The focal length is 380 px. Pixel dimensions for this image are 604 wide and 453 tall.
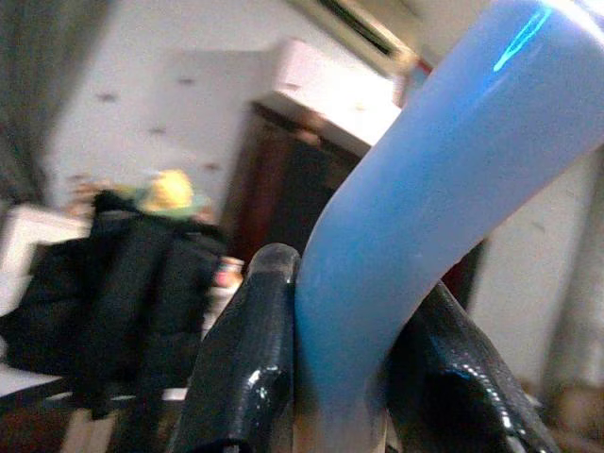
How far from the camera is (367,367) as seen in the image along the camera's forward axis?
0.066m

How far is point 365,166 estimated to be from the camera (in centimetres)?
6.4

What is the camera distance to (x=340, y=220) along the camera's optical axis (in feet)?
0.207

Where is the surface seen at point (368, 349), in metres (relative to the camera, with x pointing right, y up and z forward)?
(0.011, -0.021, 0.064)

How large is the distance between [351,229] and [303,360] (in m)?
0.025

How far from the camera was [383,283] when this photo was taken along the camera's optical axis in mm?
60

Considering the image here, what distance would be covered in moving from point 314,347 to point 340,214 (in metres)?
0.023

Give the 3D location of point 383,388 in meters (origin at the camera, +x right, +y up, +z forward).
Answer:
(0.015, -0.030, 0.069)

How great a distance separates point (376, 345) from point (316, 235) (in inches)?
0.83

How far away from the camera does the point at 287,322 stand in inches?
2.48

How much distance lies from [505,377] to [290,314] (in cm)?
3.4

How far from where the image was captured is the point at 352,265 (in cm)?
6.1

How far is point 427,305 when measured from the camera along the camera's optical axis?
67 mm

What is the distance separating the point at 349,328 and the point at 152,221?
49.1cm

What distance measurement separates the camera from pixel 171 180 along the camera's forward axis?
0.525m

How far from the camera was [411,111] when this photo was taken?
62 mm

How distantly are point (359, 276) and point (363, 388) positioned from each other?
2.2cm

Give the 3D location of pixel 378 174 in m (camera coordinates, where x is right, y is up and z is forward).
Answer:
(0.012, 0.008, 0.061)
